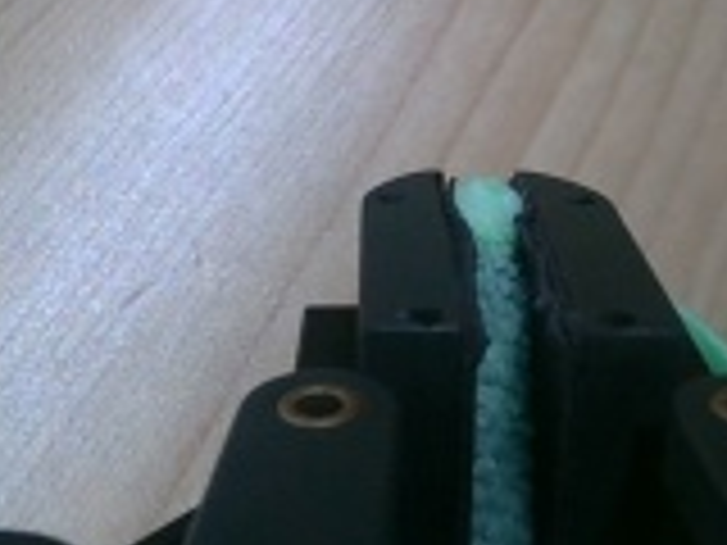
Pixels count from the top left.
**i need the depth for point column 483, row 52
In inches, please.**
6.6 inches

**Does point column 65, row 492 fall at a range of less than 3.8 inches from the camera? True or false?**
false

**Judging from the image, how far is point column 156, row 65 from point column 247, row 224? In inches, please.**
1.2 inches

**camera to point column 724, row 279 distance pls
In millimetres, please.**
162 millimetres

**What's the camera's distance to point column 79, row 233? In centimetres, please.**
14.8 centimetres

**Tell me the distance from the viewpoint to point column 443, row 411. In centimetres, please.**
8.6 centimetres

